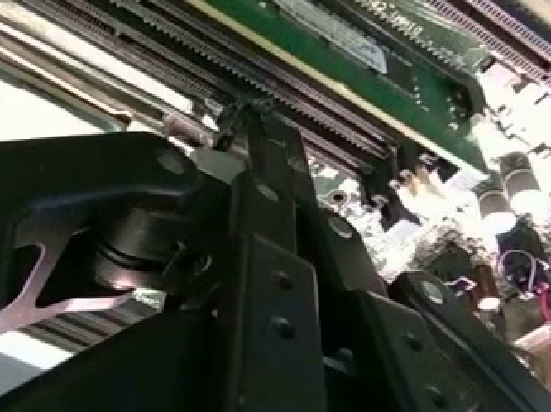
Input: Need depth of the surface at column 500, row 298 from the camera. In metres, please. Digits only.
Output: 0.208
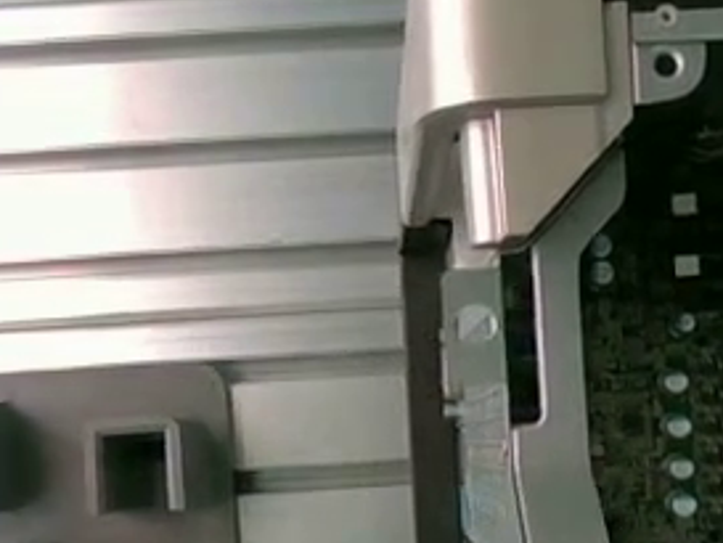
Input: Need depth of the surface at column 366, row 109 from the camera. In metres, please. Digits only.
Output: 0.389
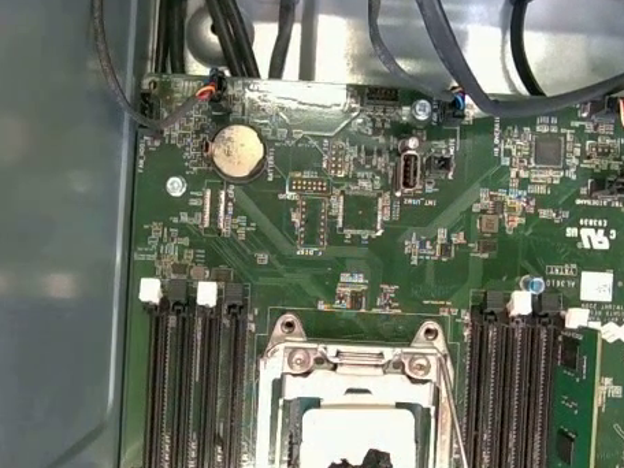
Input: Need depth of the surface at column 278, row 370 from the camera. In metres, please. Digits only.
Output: 0.209
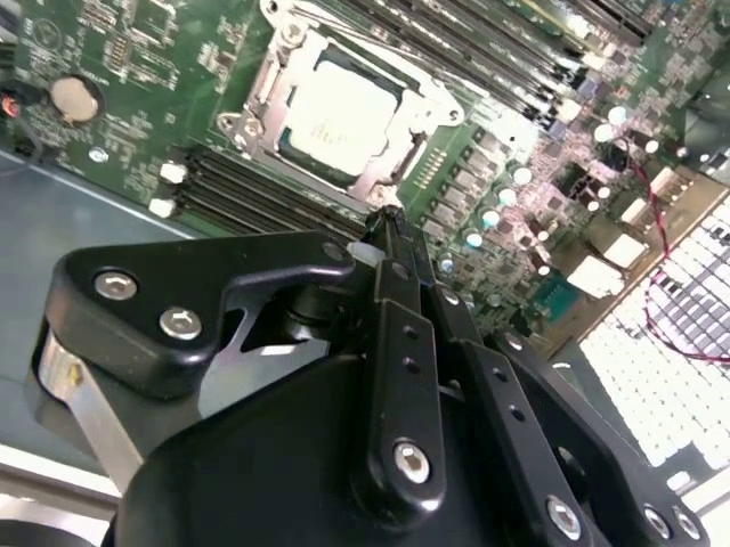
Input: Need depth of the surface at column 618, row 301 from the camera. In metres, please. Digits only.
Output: 0.228
